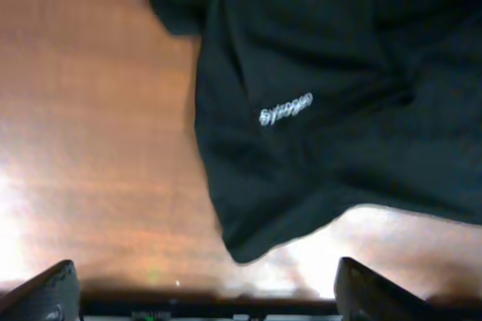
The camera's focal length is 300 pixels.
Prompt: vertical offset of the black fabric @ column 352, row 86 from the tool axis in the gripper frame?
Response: Moving 17 mm up aligns it.

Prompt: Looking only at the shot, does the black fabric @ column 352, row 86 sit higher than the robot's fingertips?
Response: Yes.

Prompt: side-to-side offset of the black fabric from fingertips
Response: Maybe 133 mm right.

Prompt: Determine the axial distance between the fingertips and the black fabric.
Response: Close to 214 mm.

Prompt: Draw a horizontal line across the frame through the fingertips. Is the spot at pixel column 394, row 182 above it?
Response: Yes.

